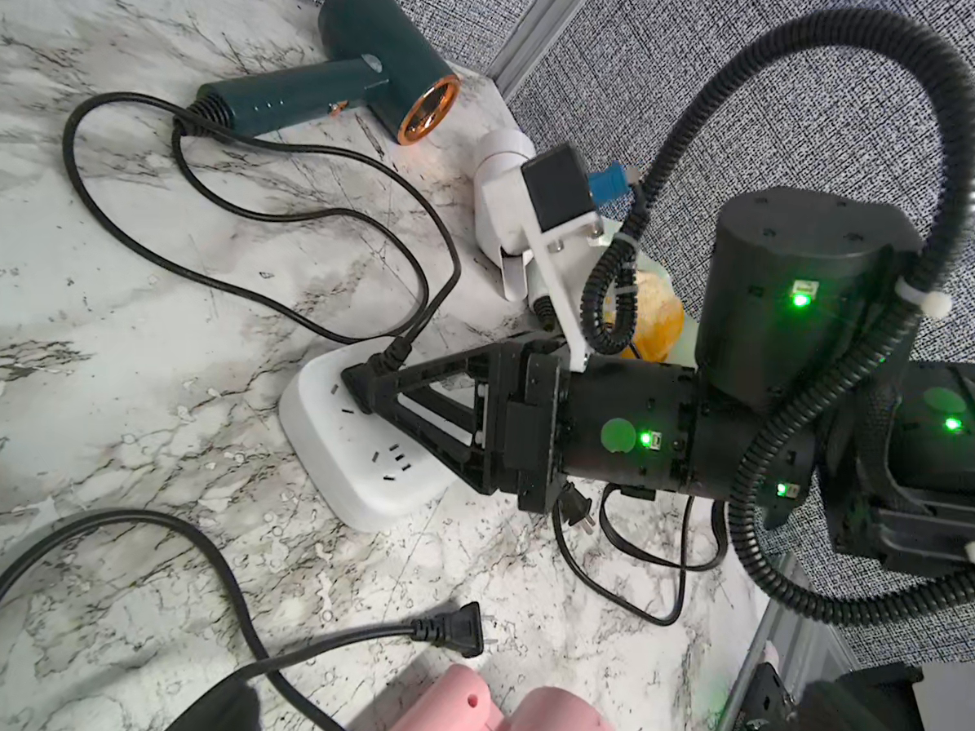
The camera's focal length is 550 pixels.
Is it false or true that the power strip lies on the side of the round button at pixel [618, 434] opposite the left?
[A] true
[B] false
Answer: [B] false
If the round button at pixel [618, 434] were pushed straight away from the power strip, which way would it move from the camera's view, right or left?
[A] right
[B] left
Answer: [A] right
